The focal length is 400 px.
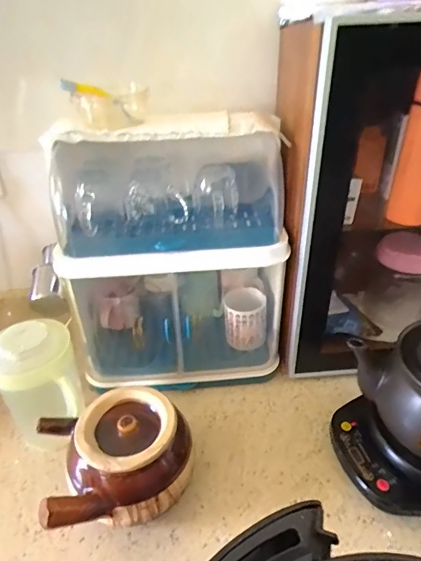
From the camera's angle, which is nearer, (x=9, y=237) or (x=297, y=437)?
(x=297, y=437)

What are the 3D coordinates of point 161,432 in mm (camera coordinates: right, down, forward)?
(-66, 206, 545)

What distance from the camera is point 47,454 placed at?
658 mm

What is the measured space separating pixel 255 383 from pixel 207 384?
0.302 feet

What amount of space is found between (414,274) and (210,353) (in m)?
0.432

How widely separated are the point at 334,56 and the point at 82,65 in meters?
0.474

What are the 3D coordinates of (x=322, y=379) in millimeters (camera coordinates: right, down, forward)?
(214, 190, 772)

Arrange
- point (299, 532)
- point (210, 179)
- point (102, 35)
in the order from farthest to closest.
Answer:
point (102, 35), point (210, 179), point (299, 532)

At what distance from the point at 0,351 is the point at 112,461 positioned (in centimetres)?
22.8

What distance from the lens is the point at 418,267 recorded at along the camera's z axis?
79.7 centimetres

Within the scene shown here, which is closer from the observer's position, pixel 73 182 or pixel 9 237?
pixel 73 182

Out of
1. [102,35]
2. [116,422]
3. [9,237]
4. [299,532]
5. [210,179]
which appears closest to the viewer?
[299,532]

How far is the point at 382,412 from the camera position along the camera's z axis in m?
0.620

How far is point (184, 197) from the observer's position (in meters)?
0.668

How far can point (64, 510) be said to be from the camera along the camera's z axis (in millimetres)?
470

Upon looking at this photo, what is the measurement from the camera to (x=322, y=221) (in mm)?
597

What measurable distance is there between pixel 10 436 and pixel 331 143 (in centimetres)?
67.9

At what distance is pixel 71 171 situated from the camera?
0.659m

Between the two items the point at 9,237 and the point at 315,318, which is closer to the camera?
the point at 315,318

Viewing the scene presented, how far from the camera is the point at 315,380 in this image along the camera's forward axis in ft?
2.539

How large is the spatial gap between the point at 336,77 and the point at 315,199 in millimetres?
157

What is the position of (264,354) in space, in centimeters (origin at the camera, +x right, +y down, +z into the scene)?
(10.5, 14.5, 78.5)

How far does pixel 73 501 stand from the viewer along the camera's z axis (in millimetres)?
483
